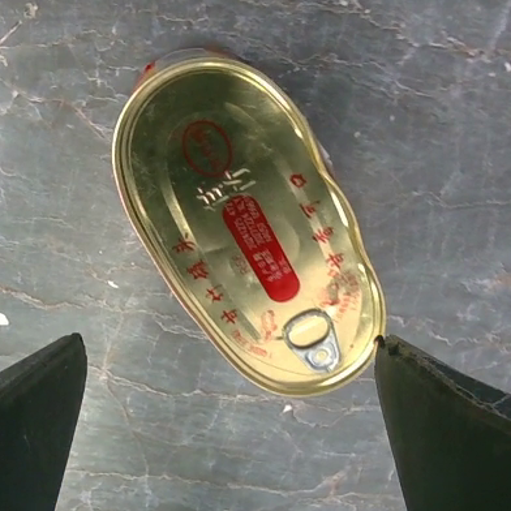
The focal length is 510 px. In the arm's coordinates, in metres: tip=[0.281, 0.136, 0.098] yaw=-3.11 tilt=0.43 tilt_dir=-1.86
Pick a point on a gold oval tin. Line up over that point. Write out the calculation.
Gold oval tin: pixel (244, 222)
Spot straight below the gripper: (210, 278)
Gap right in the picture: about 0.013 m
Gap up in the picture: about 0.022 m
Picture right, in the arm's axes = (cos(yaw), sin(yaw)) = (cos(-3.11), sin(-3.11)) = (-1.000, -0.032)
Picture up, in the arm's axes = (-sin(yaw), cos(yaw)) = (0.032, -1.000)
Move = gap right * picture right + gap up * picture up = 0.013 * (-1.000, -0.032) + 0.022 * (0.032, -1.000) = (-0.012, -0.022) m
New position = tip + move = (0.281, 0.136) + (-0.012, -0.022) = (0.269, 0.114) m
Length of the move = sqrt((-0.012)^2 + (-0.022)^2) = 0.025 m
Lined up already (within 0.02 m)? 0.025 >= 0.02, so no
